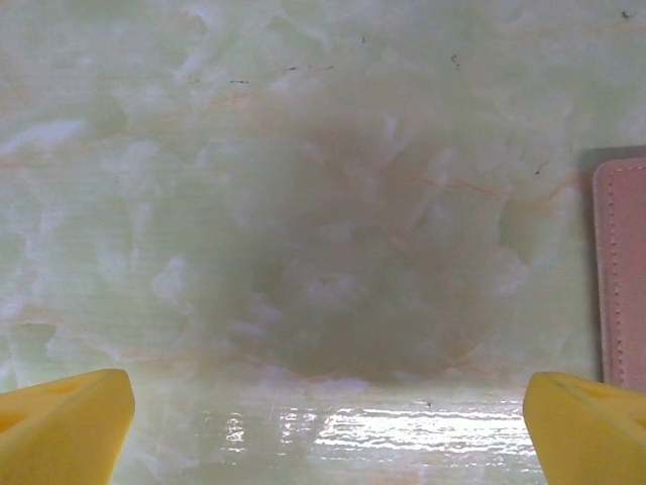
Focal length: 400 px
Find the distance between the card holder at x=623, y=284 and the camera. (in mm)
122

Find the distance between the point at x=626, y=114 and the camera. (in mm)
121

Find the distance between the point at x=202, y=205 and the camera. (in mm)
126

